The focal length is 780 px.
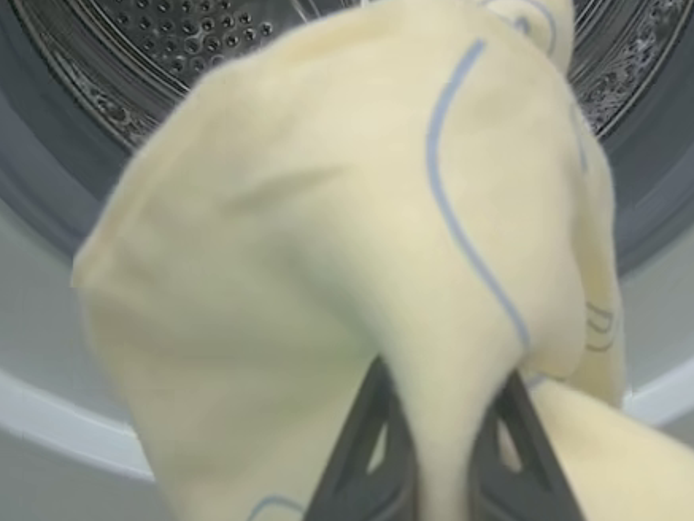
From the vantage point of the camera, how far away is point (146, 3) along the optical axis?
1.926 ft

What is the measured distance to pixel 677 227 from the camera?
0.311m

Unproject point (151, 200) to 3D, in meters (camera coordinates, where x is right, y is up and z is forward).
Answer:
(-0.030, 0.009, 0.122)

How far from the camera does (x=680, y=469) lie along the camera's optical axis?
0.299ft

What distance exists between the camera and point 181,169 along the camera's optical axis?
0.385ft

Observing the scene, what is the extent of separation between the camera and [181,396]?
14.0 cm

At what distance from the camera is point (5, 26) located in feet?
0.927

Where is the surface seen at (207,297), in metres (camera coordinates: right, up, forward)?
(-0.022, -0.006, 0.123)

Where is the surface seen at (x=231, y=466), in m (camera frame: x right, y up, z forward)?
(-0.021, -0.037, 0.141)

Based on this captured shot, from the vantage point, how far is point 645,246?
31.6 cm

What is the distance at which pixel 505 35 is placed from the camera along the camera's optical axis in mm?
107

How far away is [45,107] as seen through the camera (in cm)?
29.4
